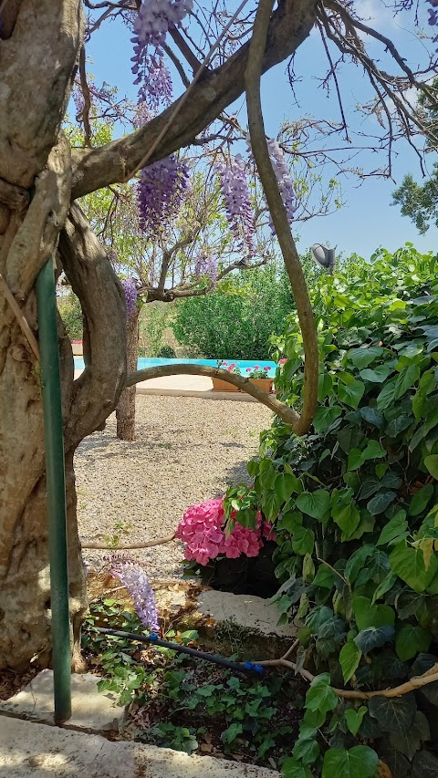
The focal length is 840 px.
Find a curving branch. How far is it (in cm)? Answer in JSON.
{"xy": [98, 327], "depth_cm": 271.3}
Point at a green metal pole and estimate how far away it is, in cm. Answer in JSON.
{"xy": [55, 492], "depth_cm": 242.7}
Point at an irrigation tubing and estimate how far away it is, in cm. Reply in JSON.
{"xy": [182, 650], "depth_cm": 296.6}
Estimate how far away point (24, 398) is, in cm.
256.4
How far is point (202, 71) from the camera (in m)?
2.45
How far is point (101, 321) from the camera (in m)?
2.71
